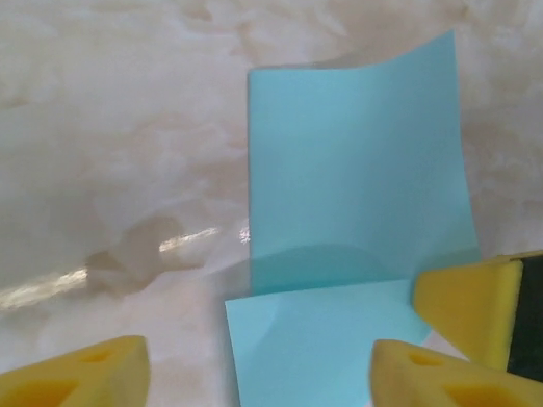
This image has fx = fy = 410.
1. distance from camera to the paper located at (302, 345)?
approx. 0.184 metres
2. I need to center on the paper located at (302, 345). Shift left or right?
right
